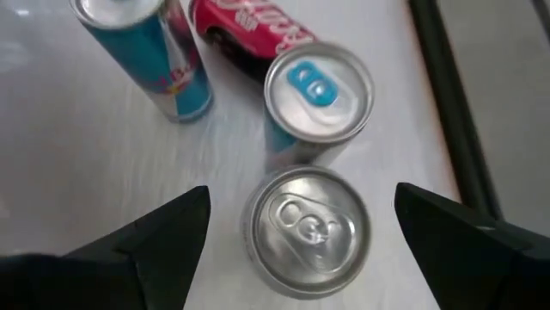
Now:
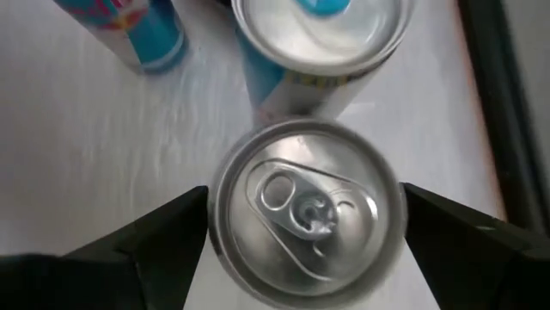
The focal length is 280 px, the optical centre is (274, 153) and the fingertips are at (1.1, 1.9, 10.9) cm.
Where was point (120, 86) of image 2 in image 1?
[159, 132]
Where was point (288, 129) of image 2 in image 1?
[296, 174]
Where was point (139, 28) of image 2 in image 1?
[183, 93]
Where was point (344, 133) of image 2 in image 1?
[333, 177]
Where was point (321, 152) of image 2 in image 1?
[318, 189]
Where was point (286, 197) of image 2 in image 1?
[295, 218]
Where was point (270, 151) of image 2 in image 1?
[284, 188]
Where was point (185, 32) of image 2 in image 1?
[212, 92]
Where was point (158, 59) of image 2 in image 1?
[191, 113]
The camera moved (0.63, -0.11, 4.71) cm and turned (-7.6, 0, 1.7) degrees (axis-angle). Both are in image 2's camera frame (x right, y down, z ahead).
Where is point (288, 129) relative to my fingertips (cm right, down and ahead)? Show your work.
In image 1: (296, 174)
Lens distortion: small
Corrected for the turn = (296, 174) rotated by (7.6, 0, -1.7) degrees = (296, 136)
Parallax in x = 296 - 288 = 8 px, too small to triangulate
Estimated depth: about 9.2 cm
Right of the camera = (x - centre x) * depth / focal length = (288 - 274) * 9.2 / 280 = 0.5 cm
Down from the camera = (y - centre y) * depth / focal length = (129 - 153) * 9.2 / 280 = -0.8 cm
From the fingertips = (right, down, depth) - fingertips = (0.5, -0.8, 9.2) - (1.1, 1.9, 10.9) = (-0.6, -2.7, -1.7) cm
Would closing now pinch that exact spot? no
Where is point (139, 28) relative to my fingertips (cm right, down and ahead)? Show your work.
In image 1: (183, 93)
Lens distortion: small
Corrected for the turn = (183, 93) rotated by (7.6, 0, -1.7) degrees = (177, 56)
Parallax in x = 177 - 139 = 38 px
Pixels from centre = 177 - 274 = -97 px
Depth = (focal length * move right - pixels from centre * move ahead) / parallax = (280 * 0.63 - (-97) * 4.71) / 38 = (176.4 - (-456.87)) / 38 = 633.27 / 38 = 16.7 cm
Right of the camera = (x - centre x) * depth / focal length = (139 - 274) * 16.7 / 280 = -8.1 cm
Down from the camera = (y - centre y) * depth / focal length = (28 - 153) * 16.7 / 280 = -7.5 cm
From the fingertips = (right, down, depth) - fingertips = (-8.1, -7.5, 16.7) - (1.1, 1.9, 10.9) = (-9.2, -9.4, 5.8) cm
Would closing now pinch that exact spot? no
